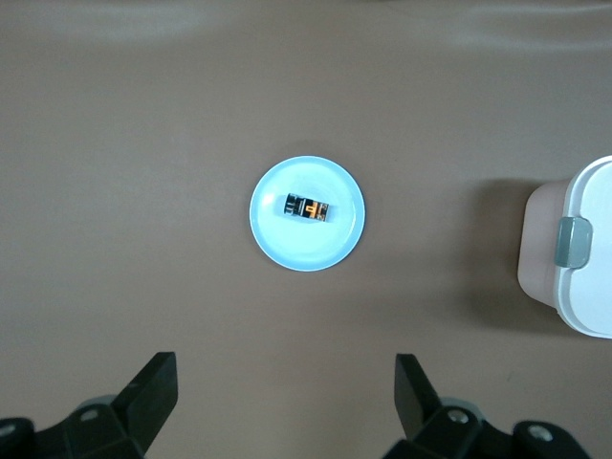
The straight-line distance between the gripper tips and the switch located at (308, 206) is 0.43 m.
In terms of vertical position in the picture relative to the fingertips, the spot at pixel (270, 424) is further down.
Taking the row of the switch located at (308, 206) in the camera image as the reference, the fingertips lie below it.
